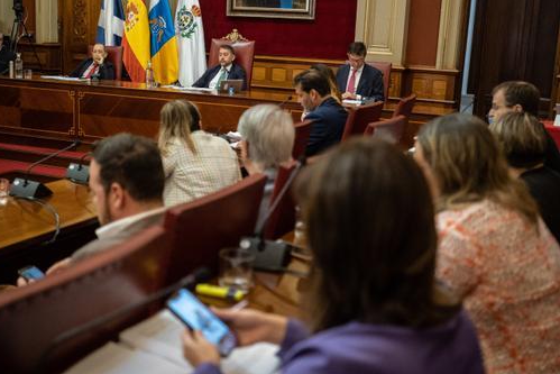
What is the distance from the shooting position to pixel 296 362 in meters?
0.86

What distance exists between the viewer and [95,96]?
5.83 meters

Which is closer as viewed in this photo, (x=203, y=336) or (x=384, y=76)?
(x=203, y=336)

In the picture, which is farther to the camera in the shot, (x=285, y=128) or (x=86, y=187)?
(x=86, y=187)

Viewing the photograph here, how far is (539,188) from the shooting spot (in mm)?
2175

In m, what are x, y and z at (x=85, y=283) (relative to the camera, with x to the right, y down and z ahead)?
(-0.33, 0.16, 1.09)

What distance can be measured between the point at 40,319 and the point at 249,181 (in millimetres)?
799

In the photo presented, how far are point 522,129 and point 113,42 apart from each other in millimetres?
6304

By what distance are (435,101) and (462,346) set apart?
6326 mm

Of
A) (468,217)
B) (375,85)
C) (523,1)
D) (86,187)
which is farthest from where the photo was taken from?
(523,1)

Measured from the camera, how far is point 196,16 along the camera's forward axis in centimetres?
750

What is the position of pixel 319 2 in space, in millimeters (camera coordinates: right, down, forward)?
(456, -2137, 7478)

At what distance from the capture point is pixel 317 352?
0.85 meters

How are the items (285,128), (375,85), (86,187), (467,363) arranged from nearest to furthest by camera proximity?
1. (467,363)
2. (285,128)
3. (86,187)
4. (375,85)

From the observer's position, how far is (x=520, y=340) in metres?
1.42

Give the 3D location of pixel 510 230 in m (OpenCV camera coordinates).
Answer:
(0.49, 0.09, 1.40)

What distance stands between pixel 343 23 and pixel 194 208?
6365mm

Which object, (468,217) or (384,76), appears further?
(384,76)

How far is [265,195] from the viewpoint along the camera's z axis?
7.23ft

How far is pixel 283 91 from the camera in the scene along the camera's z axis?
7.72 m

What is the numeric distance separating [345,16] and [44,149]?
3631mm

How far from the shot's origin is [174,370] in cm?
113

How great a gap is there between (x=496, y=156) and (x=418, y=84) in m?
5.76
